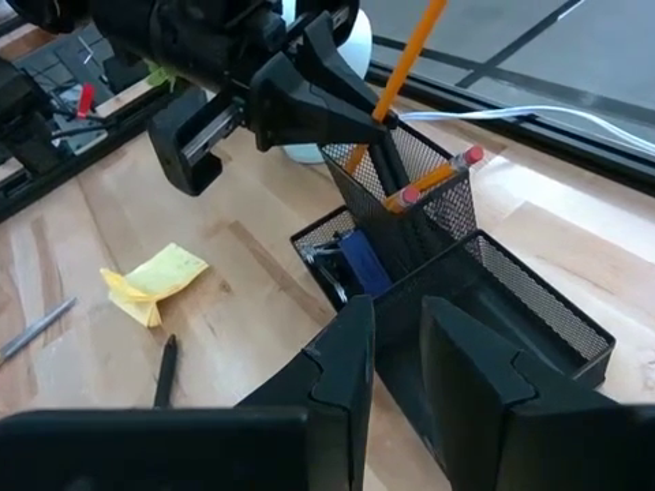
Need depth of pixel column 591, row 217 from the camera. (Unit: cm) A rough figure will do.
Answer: 31 cm
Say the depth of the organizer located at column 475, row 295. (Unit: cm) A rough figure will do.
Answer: 30 cm
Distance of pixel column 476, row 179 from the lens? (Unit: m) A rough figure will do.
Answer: 0.37 m
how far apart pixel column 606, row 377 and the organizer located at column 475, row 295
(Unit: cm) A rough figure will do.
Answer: 9 cm
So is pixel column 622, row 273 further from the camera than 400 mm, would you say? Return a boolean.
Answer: false
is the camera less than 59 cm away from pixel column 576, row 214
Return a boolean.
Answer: true
